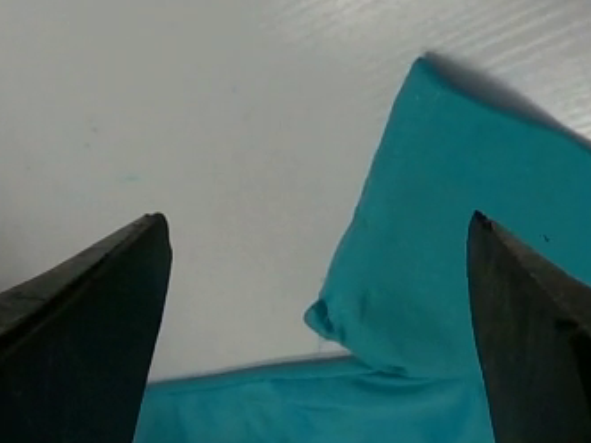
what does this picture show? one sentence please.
a piece of teal fabric, maybe a garment, lies on a pale surface with two dark gripper fingers reaching in from the sides.

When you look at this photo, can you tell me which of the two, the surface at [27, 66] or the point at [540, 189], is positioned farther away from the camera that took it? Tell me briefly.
Farther: the surface at [27, 66]

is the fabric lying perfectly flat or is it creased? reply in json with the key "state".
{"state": "creased"}

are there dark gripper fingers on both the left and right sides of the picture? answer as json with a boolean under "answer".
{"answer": true}

